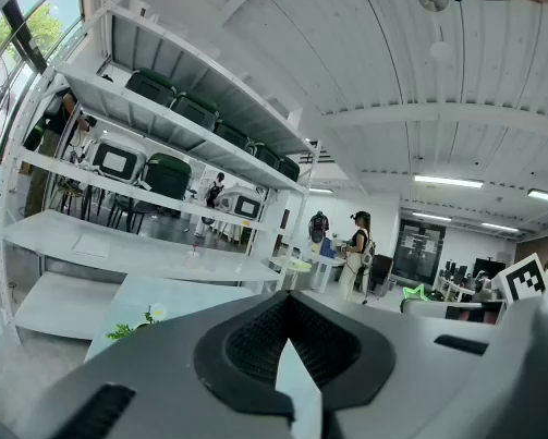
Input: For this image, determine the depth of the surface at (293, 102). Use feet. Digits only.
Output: 6.3
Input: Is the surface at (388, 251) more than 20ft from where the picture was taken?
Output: no
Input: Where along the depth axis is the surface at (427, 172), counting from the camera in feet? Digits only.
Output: 8.5
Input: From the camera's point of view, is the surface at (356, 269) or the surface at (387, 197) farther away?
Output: surface at (387, 197)
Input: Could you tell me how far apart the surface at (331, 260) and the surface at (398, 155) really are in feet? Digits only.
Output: 7.9
